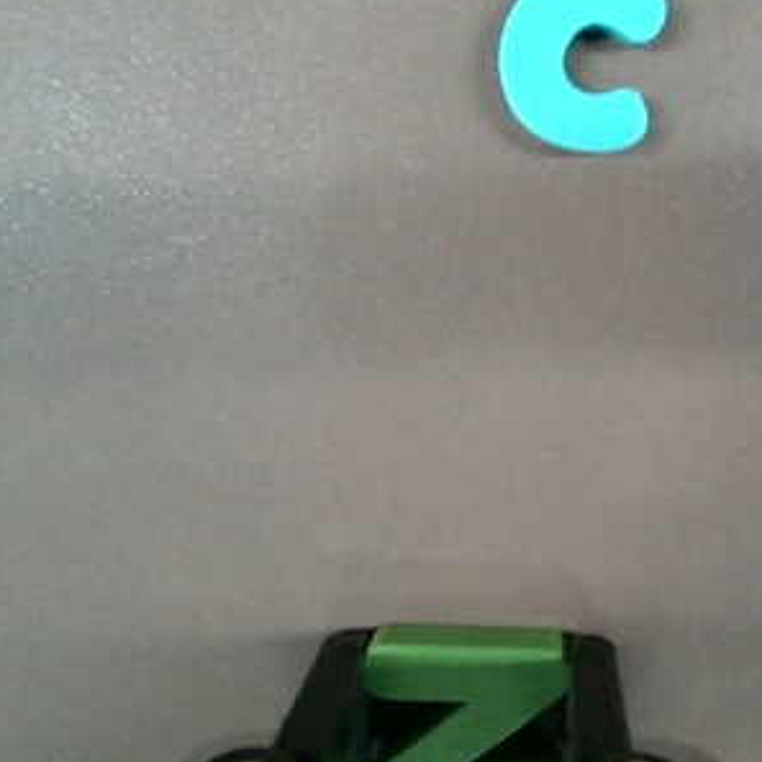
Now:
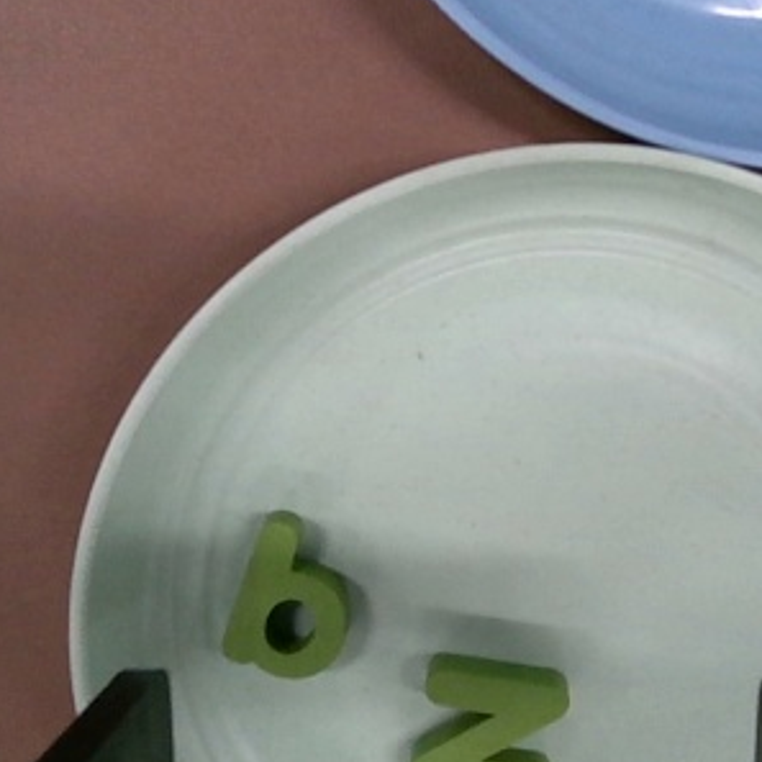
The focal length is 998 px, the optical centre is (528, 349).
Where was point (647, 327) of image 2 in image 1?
out of view
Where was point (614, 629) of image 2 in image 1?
out of view
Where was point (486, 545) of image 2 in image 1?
out of view
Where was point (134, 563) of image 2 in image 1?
out of view
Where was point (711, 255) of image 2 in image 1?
out of view
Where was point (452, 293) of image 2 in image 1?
out of view
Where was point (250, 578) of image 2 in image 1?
out of view
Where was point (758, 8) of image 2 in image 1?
out of view
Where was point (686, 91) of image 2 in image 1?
out of view
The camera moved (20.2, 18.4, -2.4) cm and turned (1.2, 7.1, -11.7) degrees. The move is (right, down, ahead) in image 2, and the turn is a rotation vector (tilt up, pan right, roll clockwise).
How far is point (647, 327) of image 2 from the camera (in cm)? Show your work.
In image 1: out of view, so can't triangulate
Depth by eye ≈ 21.1 cm
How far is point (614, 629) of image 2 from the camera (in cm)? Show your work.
In image 1: out of view, so can't triangulate
Depth by eye ≈ 22.2 cm
